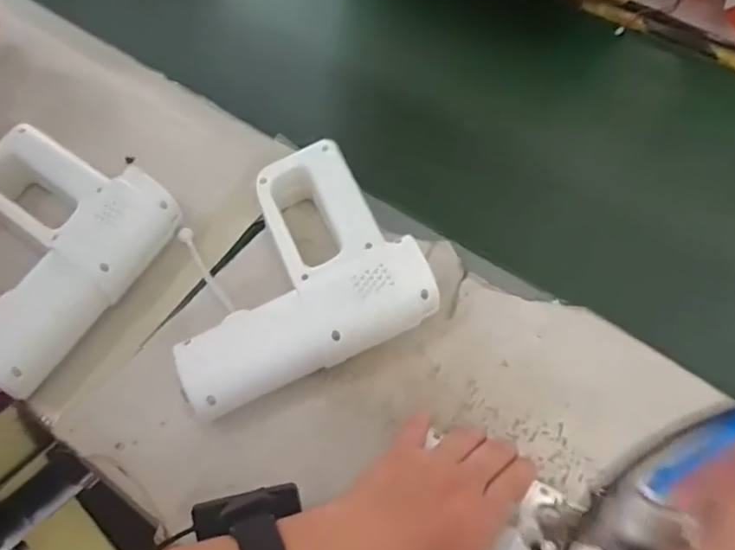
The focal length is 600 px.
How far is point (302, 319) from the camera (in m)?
0.475
